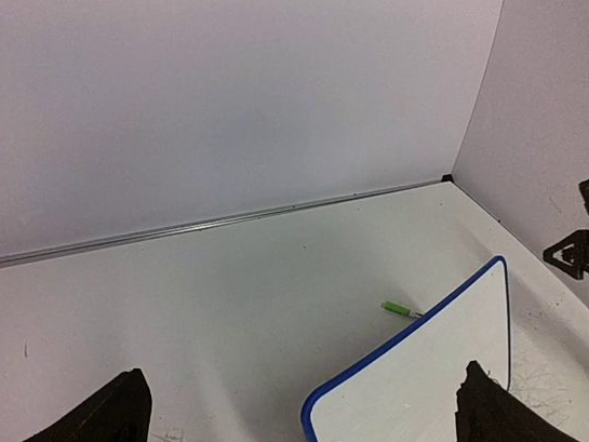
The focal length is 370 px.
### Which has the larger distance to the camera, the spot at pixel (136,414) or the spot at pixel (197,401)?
The spot at pixel (197,401).

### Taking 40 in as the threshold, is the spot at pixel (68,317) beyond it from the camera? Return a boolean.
False

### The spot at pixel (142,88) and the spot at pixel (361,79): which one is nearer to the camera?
The spot at pixel (142,88).

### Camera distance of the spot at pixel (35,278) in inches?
20.4 in.

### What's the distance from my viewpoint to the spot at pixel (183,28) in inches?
18.5 in.

